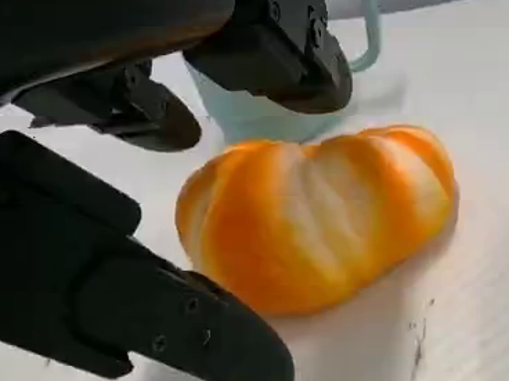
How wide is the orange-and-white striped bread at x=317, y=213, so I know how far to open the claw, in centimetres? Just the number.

5.7

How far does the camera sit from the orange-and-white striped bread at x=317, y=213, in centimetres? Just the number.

17.6

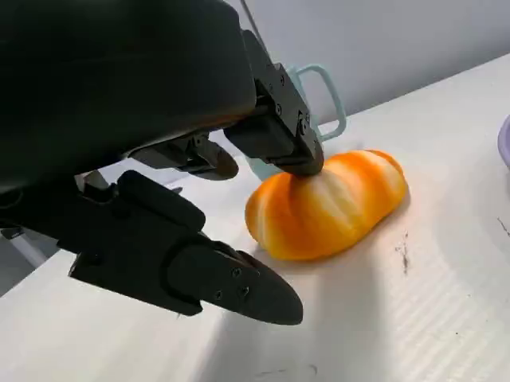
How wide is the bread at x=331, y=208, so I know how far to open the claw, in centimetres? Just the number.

4.4

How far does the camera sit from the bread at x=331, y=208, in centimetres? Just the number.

16.9

